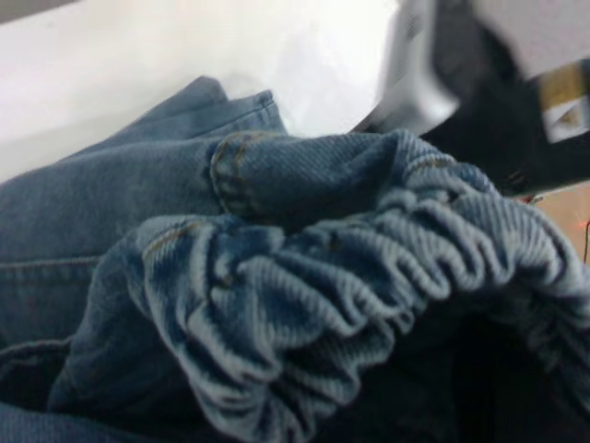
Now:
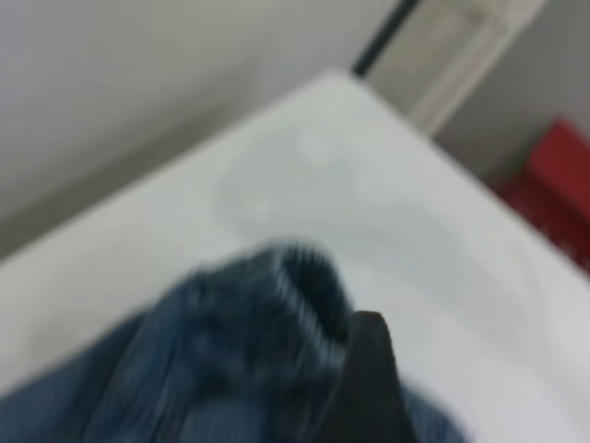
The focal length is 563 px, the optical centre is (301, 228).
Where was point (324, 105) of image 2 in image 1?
out of view
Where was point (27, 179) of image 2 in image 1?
out of view
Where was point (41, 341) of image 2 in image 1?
[117, 93]
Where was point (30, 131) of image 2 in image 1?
out of view
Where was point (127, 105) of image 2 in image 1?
out of view
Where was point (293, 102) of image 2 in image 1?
out of view
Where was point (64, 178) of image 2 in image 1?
out of view
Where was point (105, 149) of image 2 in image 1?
out of view
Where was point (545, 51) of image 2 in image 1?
out of view
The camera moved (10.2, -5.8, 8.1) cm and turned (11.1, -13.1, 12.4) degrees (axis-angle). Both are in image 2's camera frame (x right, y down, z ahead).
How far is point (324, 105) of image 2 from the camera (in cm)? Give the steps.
Match in image 1: out of view, so can't triangulate
Depth ≈ 53.7 cm
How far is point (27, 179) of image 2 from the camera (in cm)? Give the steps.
Match in image 1: out of view, so can't triangulate
Depth ≈ 44.3 cm
